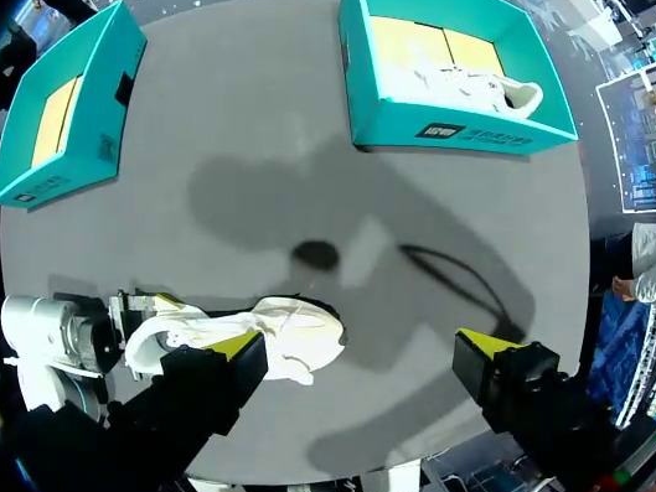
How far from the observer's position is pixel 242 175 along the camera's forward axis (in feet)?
1.153

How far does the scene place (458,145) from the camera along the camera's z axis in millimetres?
360

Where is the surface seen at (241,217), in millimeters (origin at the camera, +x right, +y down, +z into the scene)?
(-122, -39, 353)

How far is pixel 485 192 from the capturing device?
390 millimetres

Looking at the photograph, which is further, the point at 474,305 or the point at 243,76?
the point at 474,305

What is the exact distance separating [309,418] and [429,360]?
0.733 ft

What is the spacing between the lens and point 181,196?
343 millimetres

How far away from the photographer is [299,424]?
0.365 meters

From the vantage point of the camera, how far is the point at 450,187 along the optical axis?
38.3 centimetres

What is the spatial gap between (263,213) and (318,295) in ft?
0.448

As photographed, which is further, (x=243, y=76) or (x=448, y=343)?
(x=448, y=343)

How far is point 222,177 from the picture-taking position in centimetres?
34.9

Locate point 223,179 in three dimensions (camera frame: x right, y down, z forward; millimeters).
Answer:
(-151, -94, 349)

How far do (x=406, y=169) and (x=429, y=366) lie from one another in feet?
1.069

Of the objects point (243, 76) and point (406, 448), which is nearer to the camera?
point (243, 76)

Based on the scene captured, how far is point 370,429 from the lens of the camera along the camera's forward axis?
377 millimetres

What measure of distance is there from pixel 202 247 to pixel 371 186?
25.9 cm

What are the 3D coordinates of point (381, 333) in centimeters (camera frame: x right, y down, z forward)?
(7.8, 13.3, 37.6)

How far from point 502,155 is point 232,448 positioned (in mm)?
743

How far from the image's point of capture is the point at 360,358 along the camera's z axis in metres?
0.374
